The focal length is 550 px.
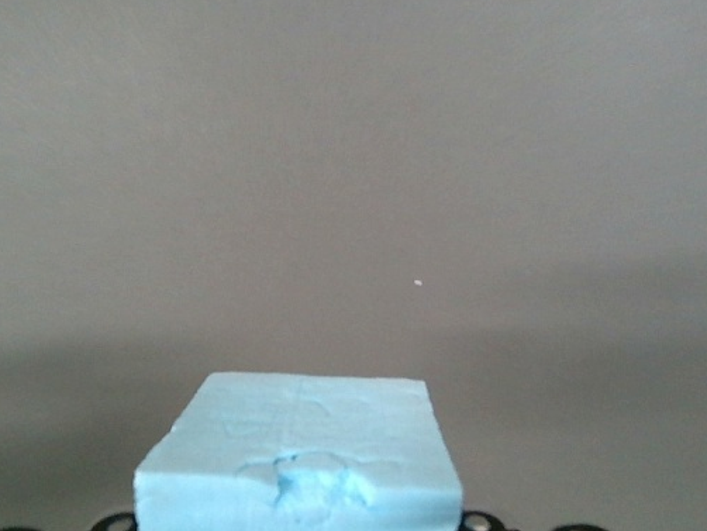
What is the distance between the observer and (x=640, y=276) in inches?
14.68

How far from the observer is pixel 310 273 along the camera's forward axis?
1.197ft

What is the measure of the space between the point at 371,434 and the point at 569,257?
28.9cm

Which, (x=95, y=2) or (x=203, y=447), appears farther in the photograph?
(x=95, y=2)

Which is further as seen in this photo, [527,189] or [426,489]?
[527,189]

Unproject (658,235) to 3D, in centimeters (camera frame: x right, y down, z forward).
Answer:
(20.3, -2.0, 36.8)

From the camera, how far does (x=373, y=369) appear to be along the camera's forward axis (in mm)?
378

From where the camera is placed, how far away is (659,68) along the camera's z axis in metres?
0.349

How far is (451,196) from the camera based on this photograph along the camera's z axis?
359 mm

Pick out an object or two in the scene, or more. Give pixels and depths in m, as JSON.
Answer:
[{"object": "blue block", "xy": [300, 461], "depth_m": 0.104}]

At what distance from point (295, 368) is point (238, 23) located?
225mm

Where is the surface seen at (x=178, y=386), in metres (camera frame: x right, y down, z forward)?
(-0.123, 0.085, 0.376)

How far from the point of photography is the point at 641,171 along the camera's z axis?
1.181 feet

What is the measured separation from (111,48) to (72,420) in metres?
0.253

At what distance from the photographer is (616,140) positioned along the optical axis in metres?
0.356

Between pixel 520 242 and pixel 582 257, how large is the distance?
44 millimetres

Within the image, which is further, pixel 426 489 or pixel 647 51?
pixel 647 51

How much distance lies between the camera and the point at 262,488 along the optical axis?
0.098 meters
